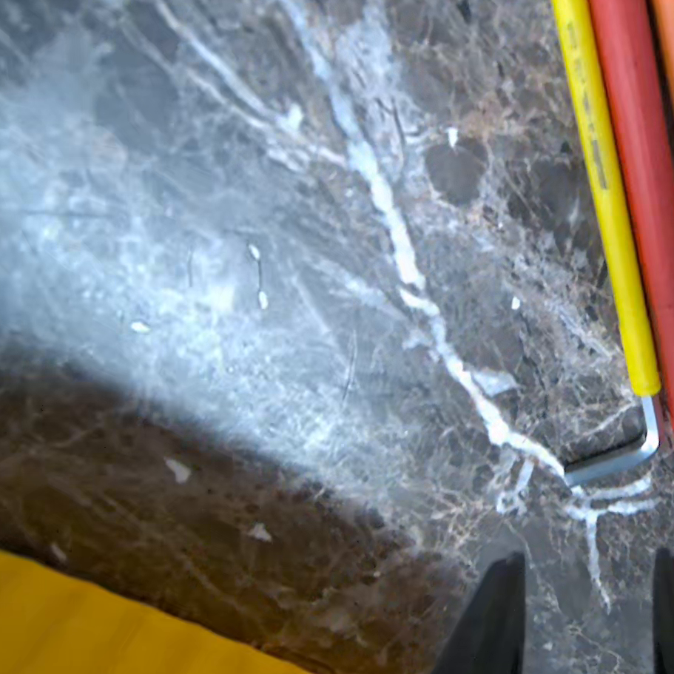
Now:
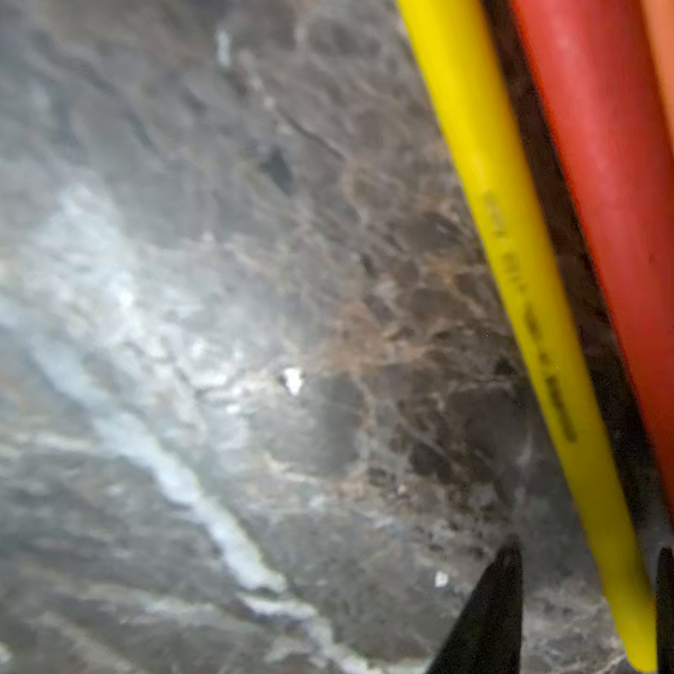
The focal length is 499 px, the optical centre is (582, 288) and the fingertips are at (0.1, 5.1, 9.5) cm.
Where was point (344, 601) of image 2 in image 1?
[456, 307]
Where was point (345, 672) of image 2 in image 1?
[448, 370]
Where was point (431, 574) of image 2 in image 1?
[510, 297]
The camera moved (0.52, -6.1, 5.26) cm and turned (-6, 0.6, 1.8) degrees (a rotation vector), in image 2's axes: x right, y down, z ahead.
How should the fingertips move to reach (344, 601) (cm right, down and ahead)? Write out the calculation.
Match in image 1: (456, 307)
Lens distortion: small
With the camera's turn undone = (456, 307) rotated by (6, -0.6, -1.8) degrees = (450, 259)
Disparity in y = 259 - 601 = -342 px
Pixels from centre = 259 - 288 = -29 px
Depth = (focal length · move down - pixels from centre · move ahead) / disparity = (499 · (-6.1) - (-29) · 5.26) / (-342) = (-3043.9 - (-152.54)) / (-342) = -2891.36 / (-342) = 8.5 cm
Right of the camera ≈ -4.1 cm
Down from the camera ≈ 5.0 cm
From the fingertips = (right, down, depth) - fingertips = (-4.1, 5.0, 8.5) - (0.1, 5.1, 9.5) = (-4.2, -0.1, -1.0) cm
Between the fingers? maybe
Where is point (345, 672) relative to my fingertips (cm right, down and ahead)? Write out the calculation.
Match in image 1: (448, 370)
Lens distortion: small
With the camera's turn undone = (448, 370) rotated by (6, -0.6, -1.8) degrees = (446, 321)
Disparity in y = 321 - 672 = -351 px
Pixels from centre = 321 - 288 = 33 px
Depth = (focal length · move down - pixels from centre · move ahead) / disparity = (499 · (-6.1) - 33 · 5.26) / (-351) = (-3043.9 - 173.58) / (-351) = -3217.48 / (-351) = 9.2 cm
Right of the camera ≈ -4.4 cm
Down from the camera ≈ 6.6 cm
From the fingertips = (right, down, depth) - fingertips = (-4.4, 6.6, 9.2) - (0.1, 5.1, 9.5) = (-4.5, 1.5, -0.3) cm
Between the fingers? maybe
